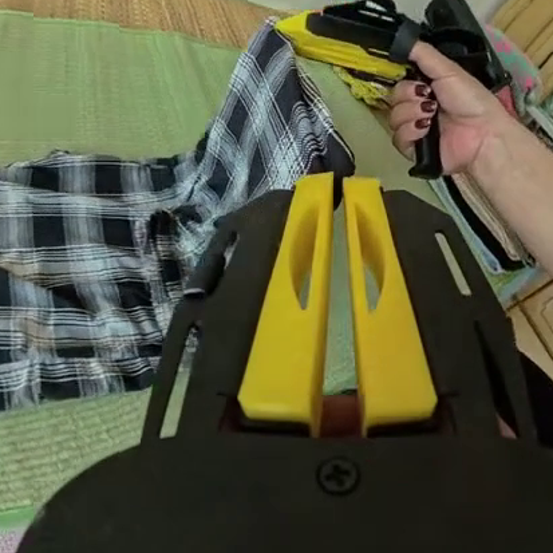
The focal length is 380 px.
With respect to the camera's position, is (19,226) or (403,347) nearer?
(403,347)

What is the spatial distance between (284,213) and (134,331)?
1.206ft

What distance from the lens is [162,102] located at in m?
0.63

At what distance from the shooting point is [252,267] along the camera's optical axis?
0.09 m

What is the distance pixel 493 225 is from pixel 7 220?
95.2 centimetres

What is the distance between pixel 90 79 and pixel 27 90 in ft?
0.39

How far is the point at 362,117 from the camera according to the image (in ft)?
3.17

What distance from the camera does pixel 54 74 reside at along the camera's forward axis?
0.54 meters

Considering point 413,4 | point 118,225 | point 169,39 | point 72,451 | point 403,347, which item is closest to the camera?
point 403,347

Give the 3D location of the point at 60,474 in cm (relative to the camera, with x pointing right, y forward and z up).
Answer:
(-21.5, 32.5, -20.2)

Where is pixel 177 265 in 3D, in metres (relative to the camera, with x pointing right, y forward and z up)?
(-0.128, 0.487, 0.011)

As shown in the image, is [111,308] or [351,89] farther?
[351,89]

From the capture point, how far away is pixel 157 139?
59.0 cm

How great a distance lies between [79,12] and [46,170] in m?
0.47

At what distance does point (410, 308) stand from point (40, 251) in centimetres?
45.6

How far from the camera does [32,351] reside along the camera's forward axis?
1.158 ft

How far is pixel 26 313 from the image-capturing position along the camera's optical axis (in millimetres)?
369

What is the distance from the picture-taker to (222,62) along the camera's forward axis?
2.545ft

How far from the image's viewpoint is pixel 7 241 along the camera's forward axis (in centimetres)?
39.3

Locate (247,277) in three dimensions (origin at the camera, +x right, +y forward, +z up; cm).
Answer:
(-0.7, 9.0, 0.0)

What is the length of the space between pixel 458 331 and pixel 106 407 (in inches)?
15.51

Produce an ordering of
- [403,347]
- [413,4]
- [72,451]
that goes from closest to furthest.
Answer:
[403,347] → [72,451] → [413,4]

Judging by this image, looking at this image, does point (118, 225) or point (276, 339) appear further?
point (118, 225)
